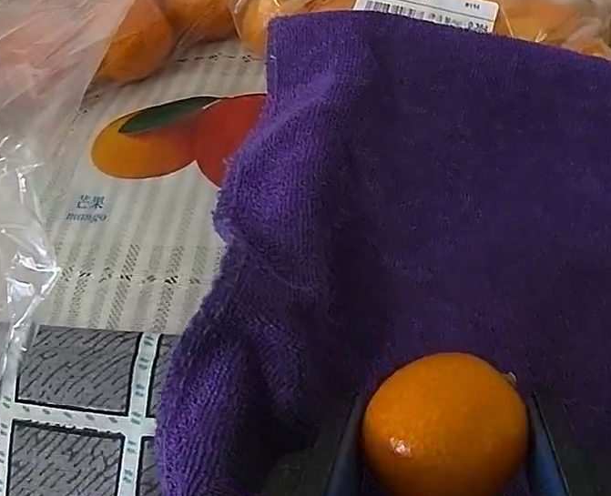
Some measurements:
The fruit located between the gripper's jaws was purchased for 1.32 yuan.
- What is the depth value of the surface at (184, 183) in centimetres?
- The camera is 19.8 centimetres from the surface at (184, 183).
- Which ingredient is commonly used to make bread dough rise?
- Yeast
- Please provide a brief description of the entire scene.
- A round orange citrus fruit is positioned between the dark jaws of a gripper, in front of a purple towel. The towel lies on a patterned table covering printed with fruit and dark rectangles. Clear plastic bags are visible at the left and along the top, with more orange fruit in the background.
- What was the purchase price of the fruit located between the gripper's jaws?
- 1.32 yuan
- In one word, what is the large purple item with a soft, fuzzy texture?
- Towel
